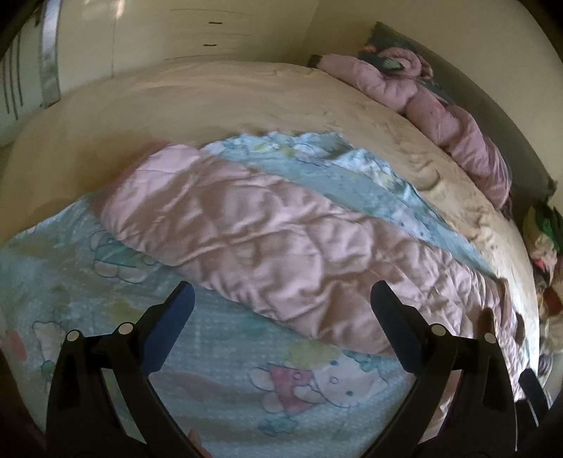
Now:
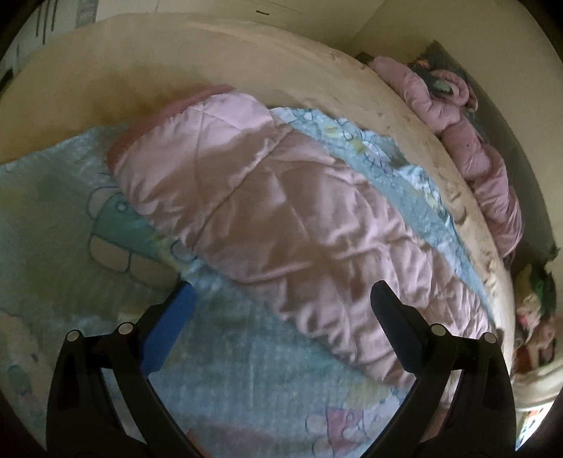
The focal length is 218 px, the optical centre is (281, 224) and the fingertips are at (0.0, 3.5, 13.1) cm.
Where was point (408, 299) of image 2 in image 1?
[334, 266]
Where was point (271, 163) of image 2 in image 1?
[193, 190]
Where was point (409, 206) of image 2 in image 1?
[349, 188]
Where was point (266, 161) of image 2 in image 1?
[190, 190]
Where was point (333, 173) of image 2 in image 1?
[242, 183]
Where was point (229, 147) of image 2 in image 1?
[166, 187]
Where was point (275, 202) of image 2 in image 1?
[194, 214]
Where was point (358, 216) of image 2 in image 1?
[263, 209]
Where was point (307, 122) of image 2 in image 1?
[235, 147]
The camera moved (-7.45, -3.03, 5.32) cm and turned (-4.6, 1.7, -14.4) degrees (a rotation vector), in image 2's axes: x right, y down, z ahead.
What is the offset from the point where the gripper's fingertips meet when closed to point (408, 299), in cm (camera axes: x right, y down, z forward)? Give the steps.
In image 1: (334, 266)
Lens distortion: too large to triangulate
Depth ≈ 15.0 cm
Right of the camera ≈ 10.5 cm
Down from the camera ≈ 6.2 cm
From the fingertips = (right, down, depth) - fingertips = (10.5, 6.2, 15.0) - (0.0, 3.5, 13.1) = (10.5, 2.7, 1.9) cm
Between the fingers? no
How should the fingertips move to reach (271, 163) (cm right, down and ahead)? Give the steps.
In image 1: (193, 190)
Lens distortion: too large to triangulate
Depth ≈ 14.3 cm
Right of the camera = (x - centre x) · depth / focal length = (271 - 281) · 14.3 / 218 = -0.7 cm
Down from the camera = (y - centre y) · depth / focal length = (163 - 224) · 14.3 / 218 = -4.0 cm
From the fingertips = (right, down, depth) - fingertips = (-0.7, -4.0, 14.3) - (0.0, 3.5, 13.1) = (-0.7, -7.5, 1.2) cm
Between the fingers? no
